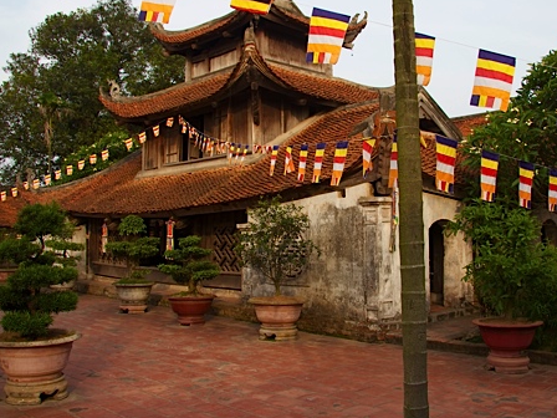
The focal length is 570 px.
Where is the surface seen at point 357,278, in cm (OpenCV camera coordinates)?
(140, 122, 1015)

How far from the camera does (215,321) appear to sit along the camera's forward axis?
503 inches

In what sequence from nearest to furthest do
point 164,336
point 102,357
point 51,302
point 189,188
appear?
1. point 51,302
2. point 102,357
3. point 164,336
4. point 189,188

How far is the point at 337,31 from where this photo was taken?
7.32 metres

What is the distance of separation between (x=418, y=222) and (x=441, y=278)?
33.8 ft

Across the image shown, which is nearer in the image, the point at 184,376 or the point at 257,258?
the point at 184,376

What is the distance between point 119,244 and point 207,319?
267 centimetres

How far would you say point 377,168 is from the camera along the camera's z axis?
9975mm

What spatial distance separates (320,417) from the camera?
234 inches

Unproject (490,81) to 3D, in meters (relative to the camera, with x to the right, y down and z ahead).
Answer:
(2.71, -1.63, 7.16)

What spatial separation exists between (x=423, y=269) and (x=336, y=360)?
585 centimetres

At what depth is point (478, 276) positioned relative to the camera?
8.07 meters

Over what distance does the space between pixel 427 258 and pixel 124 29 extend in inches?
1042

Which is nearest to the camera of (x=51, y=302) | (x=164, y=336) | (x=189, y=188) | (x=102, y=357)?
(x=51, y=302)

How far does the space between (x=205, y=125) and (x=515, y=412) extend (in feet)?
38.4

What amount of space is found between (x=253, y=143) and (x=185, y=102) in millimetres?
2616

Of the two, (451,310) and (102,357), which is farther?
(451,310)

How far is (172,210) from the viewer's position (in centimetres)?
1436

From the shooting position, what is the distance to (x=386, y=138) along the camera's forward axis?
32.0ft

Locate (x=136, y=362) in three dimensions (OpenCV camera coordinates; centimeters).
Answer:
(-212, 230, 882)

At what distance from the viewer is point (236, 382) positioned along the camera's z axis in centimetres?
747

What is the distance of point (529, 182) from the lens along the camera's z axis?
31.6 ft
